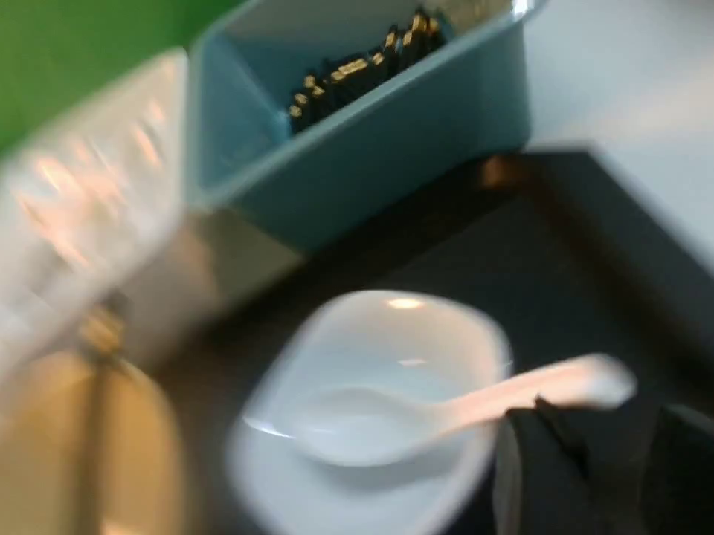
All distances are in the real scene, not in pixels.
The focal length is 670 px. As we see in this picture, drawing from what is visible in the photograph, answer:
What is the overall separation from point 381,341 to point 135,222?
20.8cm

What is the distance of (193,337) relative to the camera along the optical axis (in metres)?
0.455

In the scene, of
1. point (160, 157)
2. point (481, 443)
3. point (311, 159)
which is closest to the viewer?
point (481, 443)

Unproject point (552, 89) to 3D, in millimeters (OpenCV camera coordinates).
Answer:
(125, -114, 438)

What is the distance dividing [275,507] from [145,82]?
44.2 cm

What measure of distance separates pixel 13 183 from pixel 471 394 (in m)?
0.475

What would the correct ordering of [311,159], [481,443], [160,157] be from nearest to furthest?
[481,443] < [311,159] < [160,157]

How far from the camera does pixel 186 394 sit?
0.422 meters

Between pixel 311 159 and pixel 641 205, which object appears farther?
pixel 311 159

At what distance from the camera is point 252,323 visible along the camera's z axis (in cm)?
42.5

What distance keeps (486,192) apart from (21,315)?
0.316m

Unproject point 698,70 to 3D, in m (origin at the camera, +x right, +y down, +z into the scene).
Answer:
(0.188, -0.109, 0.379)

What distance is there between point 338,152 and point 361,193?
3.9 centimetres

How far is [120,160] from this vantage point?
1.621 feet

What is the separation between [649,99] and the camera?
38.2cm

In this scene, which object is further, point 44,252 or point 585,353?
point 44,252

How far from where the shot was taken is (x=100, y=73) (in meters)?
0.624

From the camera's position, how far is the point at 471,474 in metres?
0.255

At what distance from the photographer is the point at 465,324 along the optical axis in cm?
30.2

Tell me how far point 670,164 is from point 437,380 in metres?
0.159

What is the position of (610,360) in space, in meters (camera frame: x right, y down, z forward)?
(0.101, 0.037, 0.270)

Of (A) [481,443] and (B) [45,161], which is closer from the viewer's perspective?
(A) [481,443]

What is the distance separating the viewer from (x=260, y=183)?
0.379 m
